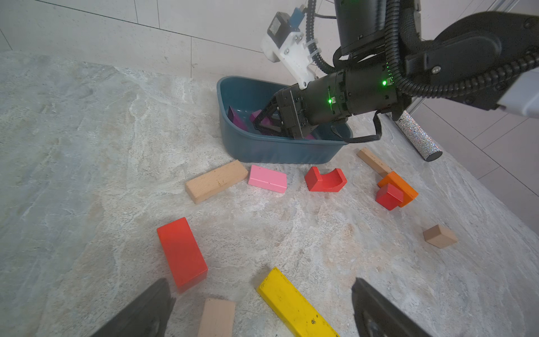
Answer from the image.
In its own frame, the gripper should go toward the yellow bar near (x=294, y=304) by 1.2 inches right and 4.6 inches down.
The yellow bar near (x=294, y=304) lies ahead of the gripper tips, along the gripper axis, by 2.2 inches.
